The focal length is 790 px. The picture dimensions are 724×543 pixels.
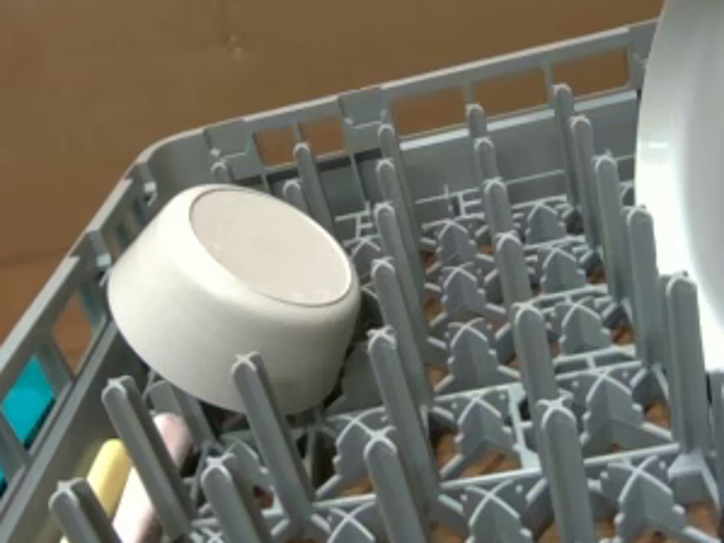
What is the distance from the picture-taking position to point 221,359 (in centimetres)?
32.0

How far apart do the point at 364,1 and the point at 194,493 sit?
14.57 inches

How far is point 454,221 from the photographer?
0.483m

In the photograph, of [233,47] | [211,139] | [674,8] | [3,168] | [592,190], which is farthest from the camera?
[3,168]

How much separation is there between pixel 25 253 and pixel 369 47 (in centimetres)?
35.4

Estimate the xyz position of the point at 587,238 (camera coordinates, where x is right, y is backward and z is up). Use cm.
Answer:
(12.8, -44.8, 1.9)

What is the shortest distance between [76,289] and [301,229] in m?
0.116

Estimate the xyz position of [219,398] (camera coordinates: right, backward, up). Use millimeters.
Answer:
(-58, -325, -51)

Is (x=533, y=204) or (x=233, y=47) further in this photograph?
(x=233, y=47)

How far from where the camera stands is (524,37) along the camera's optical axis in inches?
22.43

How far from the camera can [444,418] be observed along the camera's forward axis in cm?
35.2

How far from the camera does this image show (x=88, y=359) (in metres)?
0.384

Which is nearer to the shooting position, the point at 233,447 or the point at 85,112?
the point at 233,447

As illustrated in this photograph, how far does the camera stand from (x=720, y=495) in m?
0.284

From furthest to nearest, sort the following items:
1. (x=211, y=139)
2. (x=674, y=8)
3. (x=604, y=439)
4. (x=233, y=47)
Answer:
1. (x=233, y=47)
2. (x=211, y=139)
3. (x=674, y=8)
4. (x=604, y=439)

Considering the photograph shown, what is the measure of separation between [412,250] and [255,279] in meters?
0.176

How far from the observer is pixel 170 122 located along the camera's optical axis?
618 mm

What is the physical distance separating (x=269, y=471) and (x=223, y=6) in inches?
14.97

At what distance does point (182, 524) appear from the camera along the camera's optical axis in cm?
33.0

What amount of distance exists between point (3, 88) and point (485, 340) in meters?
0.451

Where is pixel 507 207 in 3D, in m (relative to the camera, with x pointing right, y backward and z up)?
(0.089, -0.479, 0.040)

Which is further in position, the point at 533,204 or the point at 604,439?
the point at 533,204

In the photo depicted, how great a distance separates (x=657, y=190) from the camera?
358mm
